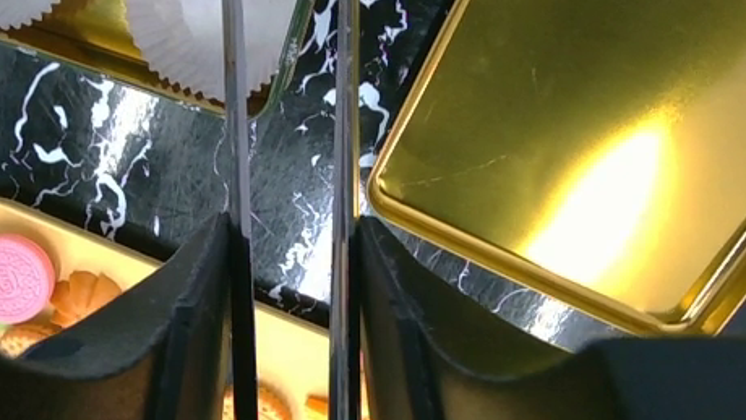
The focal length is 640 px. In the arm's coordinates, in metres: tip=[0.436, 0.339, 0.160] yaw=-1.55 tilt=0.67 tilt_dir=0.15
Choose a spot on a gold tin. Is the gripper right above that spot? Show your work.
Gold tin: at (289, 346)
Going straight down, the gripper lands at: (331, 123)
Offset right in the picture ≈ -0.020 m
Offset up in the picture ≈ -0.114 m
Picture right, in the arm's axes = (cos(yaw), sin(yaw)) = (cos(-1.55), sin(-1.55)) = (0.021, -1.000)
Picture up, in the arm's axes = (-sin(yaw), cos(yaw)) = (1.000, 0.021)
Move = offset right × picture right + offset up × picture up = -0.020 × (0.021, -1.000) + (-0.114) × (1.000, 0.021) = (-0.114, 0.018) m
Goal = tip + move = (0.436, 0.339) + (-0.114, 0.018) = (0.322, 0.357) m
Distance to move = √((-0.114)² + 0.018²) = 0.115 m
Lined up (within 0.02 m)? 0.115 ≥ 0.02, so no
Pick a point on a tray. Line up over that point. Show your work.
Tray: at (604, 135)
Going straight down, the gripper lands at: (331, 123)
Offset right in the picture ≈ 0.122 m
Offset up in the picture ≈ -0.005 m
Picture right, in the arm's axes = (cos(yaw), sin(yaw)) = (cos(-1.55), sin(-1.55)) = (0.021, -1.000)
Picture up, in the arm's axes = (-sin(yaw), cos(yaw)) = (1.000, 0.021)
Move = offset right × picture right + offset up × picture up = 0.122 × (0.021, -1.000) + (-0.005) × (1.000, 0.021) = (-0.002, -0.122) m
Goal = tip + move = (0.436, 0.339) + (-0.002, -0.122) = (0.434, 0.217) m
Distance to move = √((-0.002)² + (-0.122)²) = 0.122 m
Lined up to begin with (within 0.02 m)? 0.122 ≥ 0.02, so no
